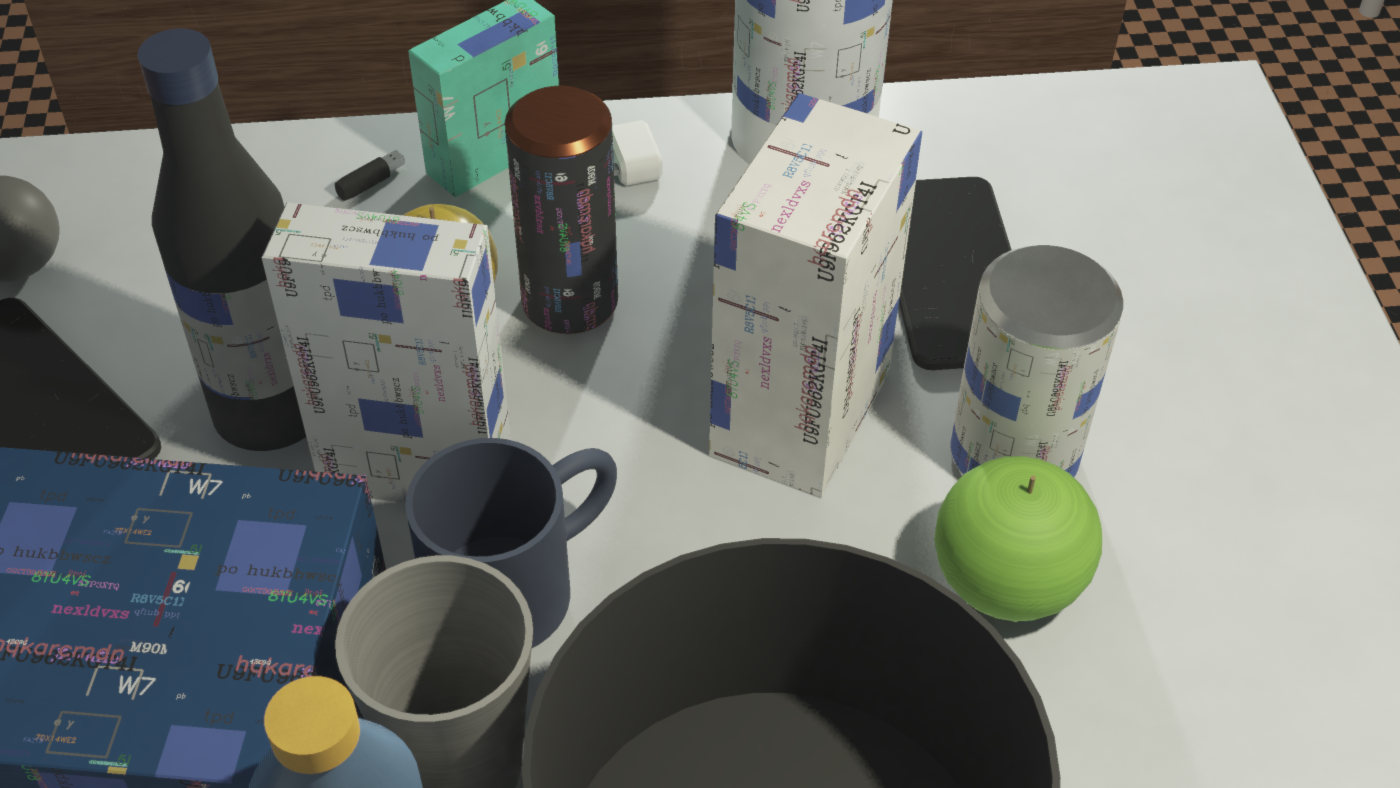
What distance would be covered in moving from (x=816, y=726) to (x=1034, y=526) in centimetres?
13.3

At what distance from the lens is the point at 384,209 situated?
3.312 ft

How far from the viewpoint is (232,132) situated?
772 mm

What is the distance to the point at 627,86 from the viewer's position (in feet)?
4.544

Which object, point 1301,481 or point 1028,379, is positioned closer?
point 1028,379

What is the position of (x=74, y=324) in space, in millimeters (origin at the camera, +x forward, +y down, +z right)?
(948, -38, -339)

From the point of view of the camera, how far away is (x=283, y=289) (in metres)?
0.764

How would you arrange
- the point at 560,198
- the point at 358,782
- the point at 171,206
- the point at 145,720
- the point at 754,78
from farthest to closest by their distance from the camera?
the point at 754,78 > the point at 560,198 > the point at 171,206 > the point at 145,720 > the point at 358,782

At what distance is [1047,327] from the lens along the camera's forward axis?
787mm

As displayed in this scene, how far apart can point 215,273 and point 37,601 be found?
0.168 m

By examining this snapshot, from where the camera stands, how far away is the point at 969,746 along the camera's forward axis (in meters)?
0.743

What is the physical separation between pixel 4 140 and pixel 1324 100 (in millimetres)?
1801

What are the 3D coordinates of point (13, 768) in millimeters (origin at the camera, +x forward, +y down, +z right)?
(672, 144, -264)

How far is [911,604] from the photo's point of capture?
0.719 metres

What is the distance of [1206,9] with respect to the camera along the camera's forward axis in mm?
2450

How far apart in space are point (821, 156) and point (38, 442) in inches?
16.58

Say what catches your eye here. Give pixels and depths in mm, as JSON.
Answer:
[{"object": "mug", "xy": [507, 513], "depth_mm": 838}]

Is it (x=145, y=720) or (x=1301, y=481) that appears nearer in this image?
(x=145, y=720)
